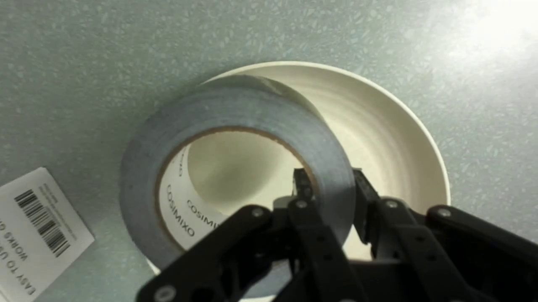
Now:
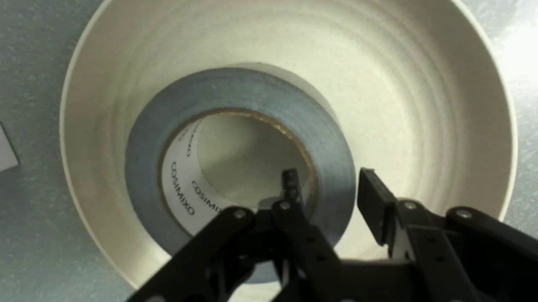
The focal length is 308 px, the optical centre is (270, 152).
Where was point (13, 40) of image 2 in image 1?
[81, 153]
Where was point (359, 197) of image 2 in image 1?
moved
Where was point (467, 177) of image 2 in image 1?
[423, 194]
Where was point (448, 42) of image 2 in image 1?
[389, 113]
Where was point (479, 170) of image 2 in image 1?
[429, 190]
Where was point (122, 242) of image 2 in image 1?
hidden
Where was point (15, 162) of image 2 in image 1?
[92, 239]
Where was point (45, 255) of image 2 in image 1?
out of view
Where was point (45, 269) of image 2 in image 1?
out of view
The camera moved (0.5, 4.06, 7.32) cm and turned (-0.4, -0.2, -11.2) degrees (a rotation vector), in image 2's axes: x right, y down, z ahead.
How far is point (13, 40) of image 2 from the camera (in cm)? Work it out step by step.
Match in image 1: (81, 153)
Lens distortion: small
Corrected for the turn = (81, 153) rotated by (0.4, 0.2, 11.2) degrees = (86, 114)
Disparity in y = 114 - 40 = 74 px
Pixels from centre = 114 - 152 = -38 px
Depth = (focal length × move down - pixels from centre × move ahead) / disparity = (308 × 4.06 - (-38) × 7.32) / 74 = (1250.48 - (-278.16)) / 74 = 1528.64 / 74 = 20.7 cm
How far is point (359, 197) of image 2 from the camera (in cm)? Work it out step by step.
Match in image 1: it moved, so can't triangulate
Depth by eye ≈ 16.9 cm
